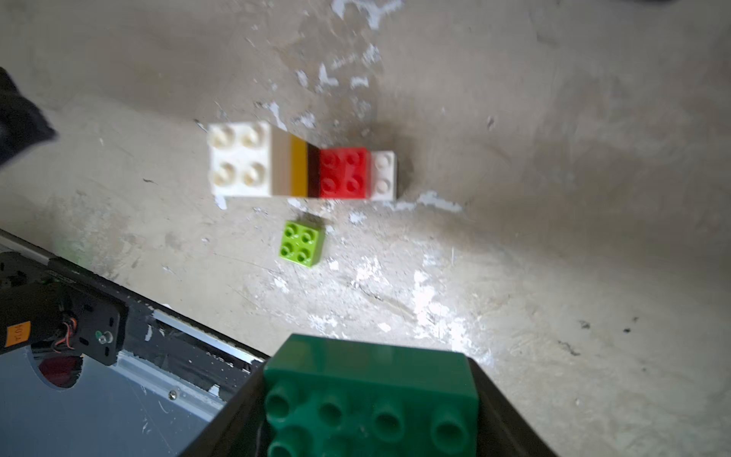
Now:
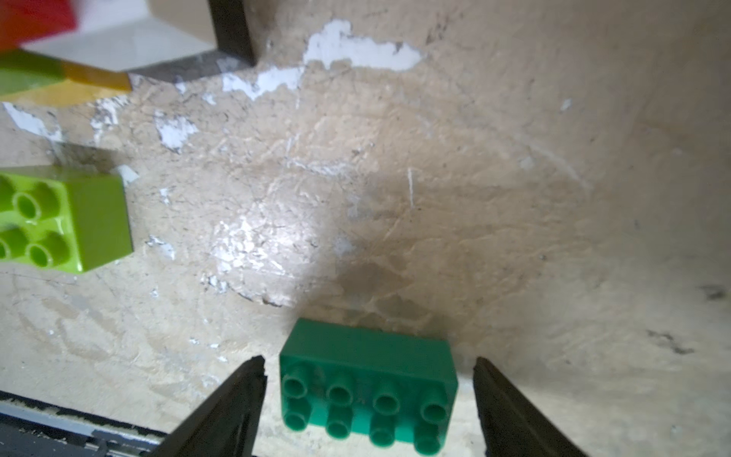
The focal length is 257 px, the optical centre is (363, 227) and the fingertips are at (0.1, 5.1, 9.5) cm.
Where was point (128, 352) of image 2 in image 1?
[293, 313]
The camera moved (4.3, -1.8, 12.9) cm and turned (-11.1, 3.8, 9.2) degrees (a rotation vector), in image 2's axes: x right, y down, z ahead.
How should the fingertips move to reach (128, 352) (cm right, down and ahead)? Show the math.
Match in image 1: (293, 313)
Lens distortion: small
Corrected for the turn = (293, 313) rotated by (11.1, -3.8, -9.2) degrees = (289, 273)
Shift in x = 289 − 128 = 161 px
Pixels from centre = 289 − 363 = -74 px
Depth = (focal length × move right − pixels from centre × move ahead) ÷ shift = (257 × 4.3 − (-74) × 12.9) ÷ 161 = (1105.1 − (-954.6)) ÷ 161 = 2059.7 ÷ 161 = 12.8 cm
Right of the camera ≈ -11.8 cm
Down from the camera ≈ 5.8 cm
From the fingertips = (right, down, depth) − fingertips = (-11.8, 5.8, 12.8) − (0.1, 5.1, 9.5) = (-11.9, 0.7, 3.3) cm
Between the fingers? no
